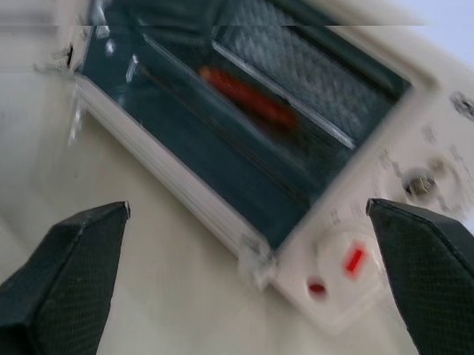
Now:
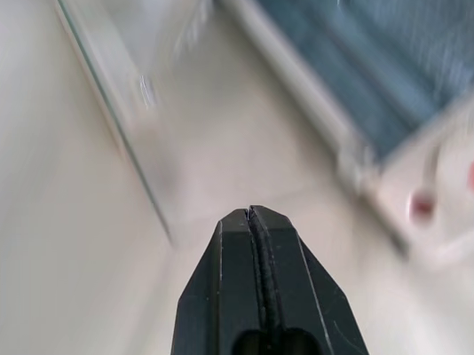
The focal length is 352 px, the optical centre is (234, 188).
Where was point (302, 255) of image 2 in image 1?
on the gripper
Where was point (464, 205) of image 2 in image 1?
[345, 285]
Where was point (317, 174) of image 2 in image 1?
[228, 273]
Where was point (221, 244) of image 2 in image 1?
on the gripper
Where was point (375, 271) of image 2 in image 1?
[293, 350]
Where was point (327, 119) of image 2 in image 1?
[227, 225]
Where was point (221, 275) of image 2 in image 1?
on the gripper
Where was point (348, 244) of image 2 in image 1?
[266, 333]
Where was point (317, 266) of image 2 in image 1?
on the gripper
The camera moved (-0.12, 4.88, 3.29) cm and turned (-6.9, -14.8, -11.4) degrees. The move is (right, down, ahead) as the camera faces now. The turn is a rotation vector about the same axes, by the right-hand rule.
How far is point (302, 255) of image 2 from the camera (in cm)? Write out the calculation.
In image 1: it moves with the camera, so can't triangulate
Depth: about 6.9 cm
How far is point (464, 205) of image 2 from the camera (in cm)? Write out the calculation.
In image 1: (345, 285)
Lens distortion: small
Without the rotation = (345, 285) rotated by (6.9, 14.8, 11.4) degrees = (430, 280)
Disparity in y = 280 - 205 = 75 px
Pixels from centre = 280 - 188 = 92 px
Depth = (focal length * move down - pixels from centre * move ahead) / disparity = (352 * 4.88 - 92 * 3.29) / 75 = (1717.76 - 302.68) / 75 = 1415.08 / 75 = 18.9 cm
